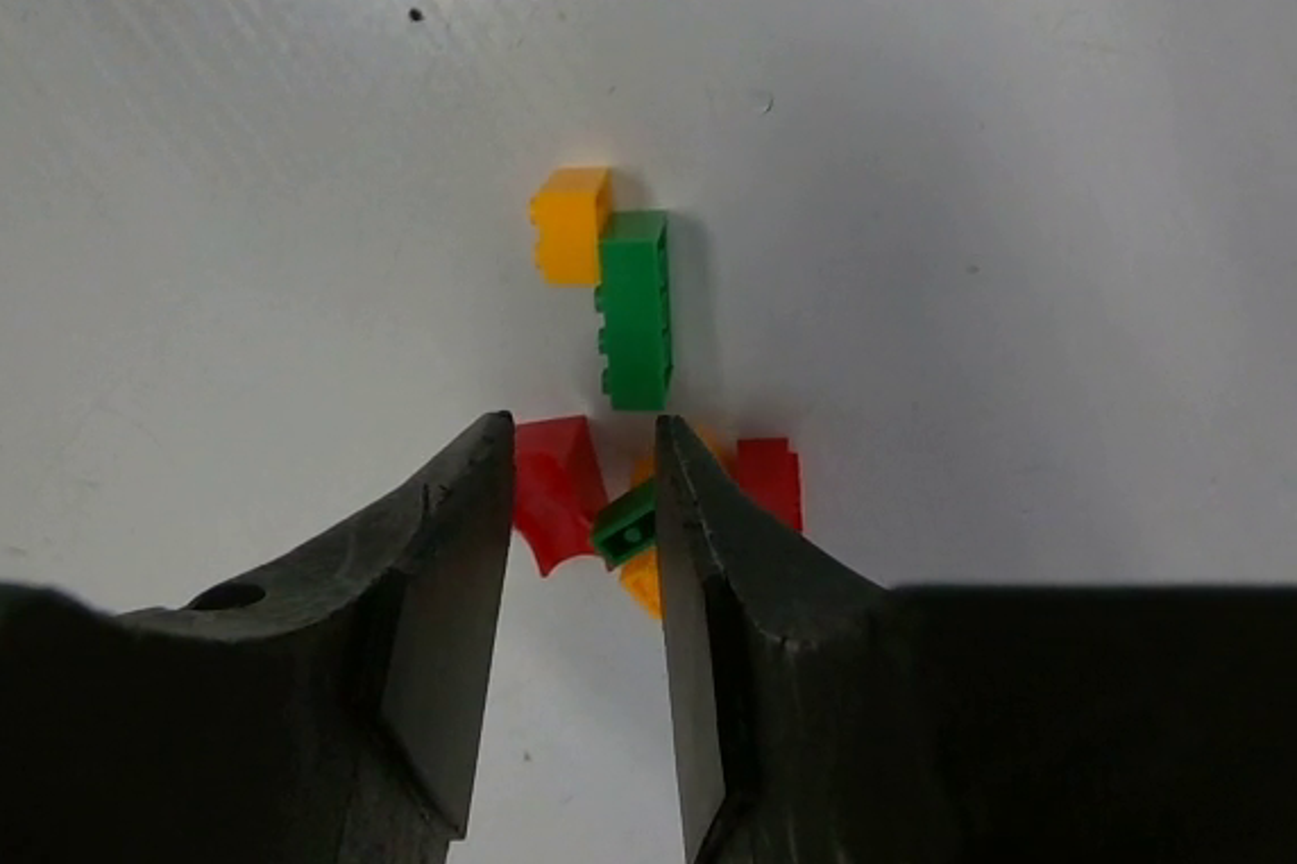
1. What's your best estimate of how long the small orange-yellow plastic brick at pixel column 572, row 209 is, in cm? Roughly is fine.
2
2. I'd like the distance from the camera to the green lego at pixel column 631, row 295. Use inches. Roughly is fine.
6
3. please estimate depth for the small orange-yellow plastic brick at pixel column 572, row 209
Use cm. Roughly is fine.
14
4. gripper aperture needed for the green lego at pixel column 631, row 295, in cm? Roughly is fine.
1
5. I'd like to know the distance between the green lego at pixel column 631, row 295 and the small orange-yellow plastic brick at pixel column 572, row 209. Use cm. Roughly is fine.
2
